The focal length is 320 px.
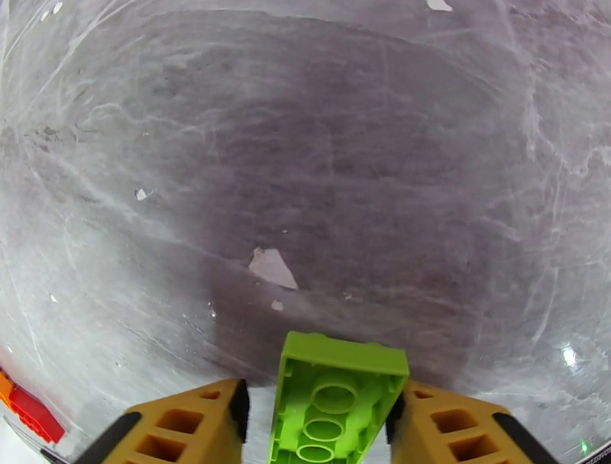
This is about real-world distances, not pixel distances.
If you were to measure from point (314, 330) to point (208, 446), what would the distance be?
0.04 m

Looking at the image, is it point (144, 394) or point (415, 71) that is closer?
point (415, 71)

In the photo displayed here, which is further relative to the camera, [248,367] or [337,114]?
[248,367]

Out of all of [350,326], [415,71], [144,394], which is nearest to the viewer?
[415,71]

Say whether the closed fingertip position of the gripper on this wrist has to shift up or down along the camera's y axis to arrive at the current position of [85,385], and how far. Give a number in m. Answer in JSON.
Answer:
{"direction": "down", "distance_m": 0.030}

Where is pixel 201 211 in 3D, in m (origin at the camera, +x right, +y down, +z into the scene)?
(-0.027, -0.006, 0.076)

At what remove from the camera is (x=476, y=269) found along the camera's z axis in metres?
0.07

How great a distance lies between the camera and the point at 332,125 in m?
0.07

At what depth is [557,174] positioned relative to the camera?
0.202ft

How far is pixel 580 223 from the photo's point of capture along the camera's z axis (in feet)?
0.21

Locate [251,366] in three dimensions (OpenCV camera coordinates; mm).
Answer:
(-19, 41, 92)

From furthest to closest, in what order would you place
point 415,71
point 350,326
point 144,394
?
point 144,394 > point 350,326 > point 415,71

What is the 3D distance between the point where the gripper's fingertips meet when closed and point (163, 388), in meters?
0.06

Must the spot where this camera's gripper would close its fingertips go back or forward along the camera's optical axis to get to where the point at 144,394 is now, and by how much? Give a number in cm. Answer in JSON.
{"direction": "forward", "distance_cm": 1.9}

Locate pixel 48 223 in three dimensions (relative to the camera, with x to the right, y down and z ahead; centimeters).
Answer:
(-9.7, -0.4, 8.5)

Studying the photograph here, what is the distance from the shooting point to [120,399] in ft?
0.38

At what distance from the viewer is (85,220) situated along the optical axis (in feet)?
0.27

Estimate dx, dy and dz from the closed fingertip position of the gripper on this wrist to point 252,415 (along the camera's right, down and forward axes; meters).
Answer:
(-0.024, 0.017, 0.012)

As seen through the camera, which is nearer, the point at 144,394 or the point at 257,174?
the point at 257,174

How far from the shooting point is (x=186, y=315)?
0.09 meters

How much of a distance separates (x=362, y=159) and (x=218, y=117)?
3.4cm

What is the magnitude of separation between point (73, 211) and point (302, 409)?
95 millimetres

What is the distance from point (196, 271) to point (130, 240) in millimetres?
23

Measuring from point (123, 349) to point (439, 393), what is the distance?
0.360 feet

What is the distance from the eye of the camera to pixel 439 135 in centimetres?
6.4

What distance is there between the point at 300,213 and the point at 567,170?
0.233ft

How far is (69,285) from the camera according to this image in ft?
0.31
